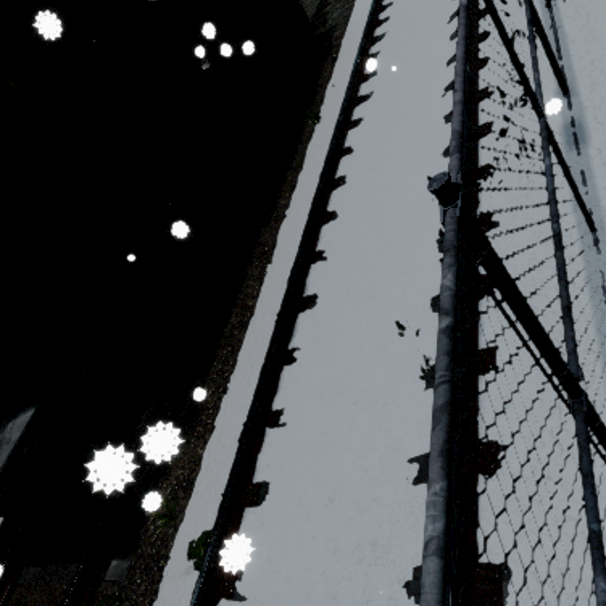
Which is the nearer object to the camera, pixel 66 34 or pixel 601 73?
pixel 601 73

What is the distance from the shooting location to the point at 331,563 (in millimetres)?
3327

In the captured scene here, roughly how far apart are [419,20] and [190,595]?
952cm

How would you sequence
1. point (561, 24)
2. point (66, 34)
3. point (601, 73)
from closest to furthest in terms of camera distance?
point (601, 73) < point (561, 24) < point (66, 34)

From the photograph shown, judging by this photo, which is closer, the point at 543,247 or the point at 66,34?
the point at 543,247

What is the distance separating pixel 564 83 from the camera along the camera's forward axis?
5.17 m

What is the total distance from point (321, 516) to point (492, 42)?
624 centimetres

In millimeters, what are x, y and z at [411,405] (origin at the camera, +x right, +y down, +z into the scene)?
(824, 788, 3823)

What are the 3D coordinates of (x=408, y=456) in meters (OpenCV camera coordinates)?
(0.75, 1.10, 3.52)

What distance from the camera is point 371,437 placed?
386cm

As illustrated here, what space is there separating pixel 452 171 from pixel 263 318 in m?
5.02

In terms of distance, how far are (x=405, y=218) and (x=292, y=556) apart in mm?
3613

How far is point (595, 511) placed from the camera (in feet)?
5.39

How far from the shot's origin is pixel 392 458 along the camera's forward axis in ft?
11.8

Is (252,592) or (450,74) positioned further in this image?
(450,74)

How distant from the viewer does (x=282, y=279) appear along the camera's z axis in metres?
6.75

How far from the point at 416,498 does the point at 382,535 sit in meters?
0.33

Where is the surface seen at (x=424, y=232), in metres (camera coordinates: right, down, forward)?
(1.21, -0.66, 5.24)

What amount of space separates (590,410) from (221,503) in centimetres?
312

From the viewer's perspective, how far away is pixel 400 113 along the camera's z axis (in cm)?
755

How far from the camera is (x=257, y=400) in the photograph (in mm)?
4867

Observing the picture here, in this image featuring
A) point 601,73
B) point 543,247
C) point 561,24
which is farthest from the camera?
point 561,24

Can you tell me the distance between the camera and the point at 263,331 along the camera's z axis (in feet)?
20.2
